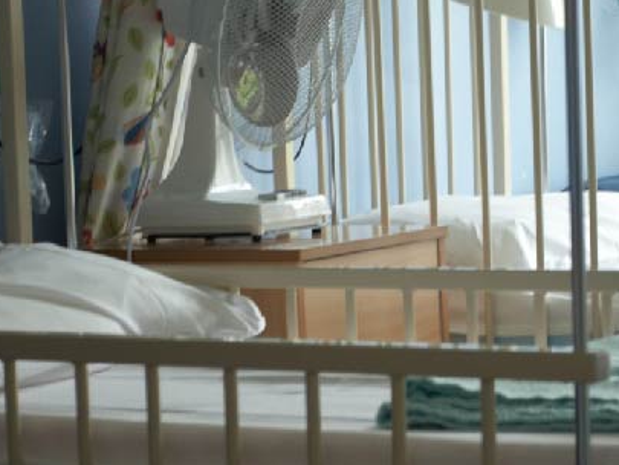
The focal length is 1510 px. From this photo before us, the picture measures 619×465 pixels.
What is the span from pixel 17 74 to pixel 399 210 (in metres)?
1.32

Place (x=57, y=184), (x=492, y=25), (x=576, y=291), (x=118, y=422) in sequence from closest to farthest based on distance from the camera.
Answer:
(x=576, y=291) < (x=118, y=422) < (x=57, y=184) < (x=492, y=25)

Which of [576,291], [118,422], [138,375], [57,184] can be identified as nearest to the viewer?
[576,291]

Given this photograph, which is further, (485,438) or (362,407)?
(362,407)

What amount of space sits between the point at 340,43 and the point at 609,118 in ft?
11.3

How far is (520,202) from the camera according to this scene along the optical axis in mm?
3799

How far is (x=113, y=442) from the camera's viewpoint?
1650mm

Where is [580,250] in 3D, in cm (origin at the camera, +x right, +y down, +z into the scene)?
(24, 2, 135)

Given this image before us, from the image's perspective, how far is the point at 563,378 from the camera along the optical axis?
4.40 feet

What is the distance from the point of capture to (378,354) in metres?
1.42

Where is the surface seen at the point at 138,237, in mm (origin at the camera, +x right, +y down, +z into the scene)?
(-312, 10, 2754)

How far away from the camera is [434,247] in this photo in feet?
9.38

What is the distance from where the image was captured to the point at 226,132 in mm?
2620

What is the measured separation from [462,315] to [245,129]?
1.26 metres

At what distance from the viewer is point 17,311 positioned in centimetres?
192

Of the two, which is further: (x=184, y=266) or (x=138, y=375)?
(x=184, y=266)

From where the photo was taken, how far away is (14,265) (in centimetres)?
204

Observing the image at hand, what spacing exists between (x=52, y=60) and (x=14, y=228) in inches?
35.9

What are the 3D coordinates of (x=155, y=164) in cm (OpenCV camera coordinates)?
(-28, -13, 279)

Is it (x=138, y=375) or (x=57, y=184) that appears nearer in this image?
(x=138, y=375)

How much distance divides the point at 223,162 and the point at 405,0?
202 cm

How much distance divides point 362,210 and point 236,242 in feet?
5.61

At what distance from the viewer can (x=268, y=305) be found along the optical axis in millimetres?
2505
